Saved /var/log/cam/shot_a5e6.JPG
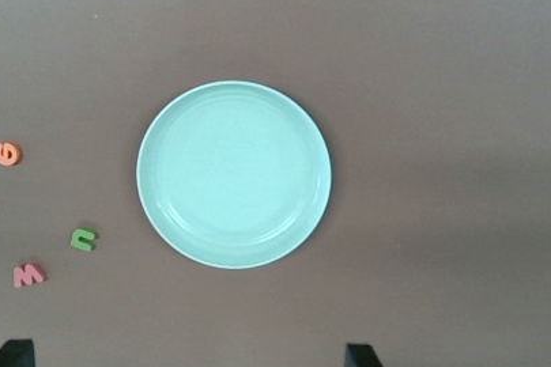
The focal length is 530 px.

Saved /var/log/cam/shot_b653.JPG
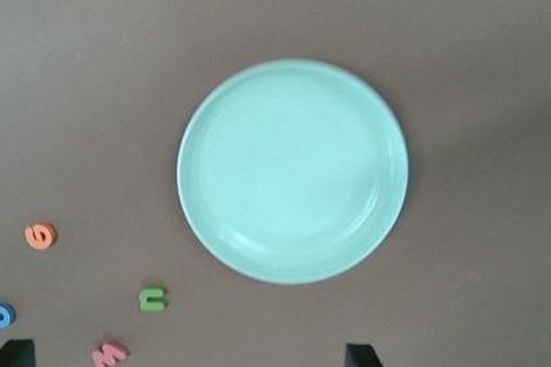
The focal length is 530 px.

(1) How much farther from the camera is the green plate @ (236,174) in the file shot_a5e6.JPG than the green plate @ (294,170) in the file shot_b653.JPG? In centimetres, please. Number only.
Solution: 8.4
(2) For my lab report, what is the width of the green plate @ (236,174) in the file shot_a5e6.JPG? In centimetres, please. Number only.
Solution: 20.0
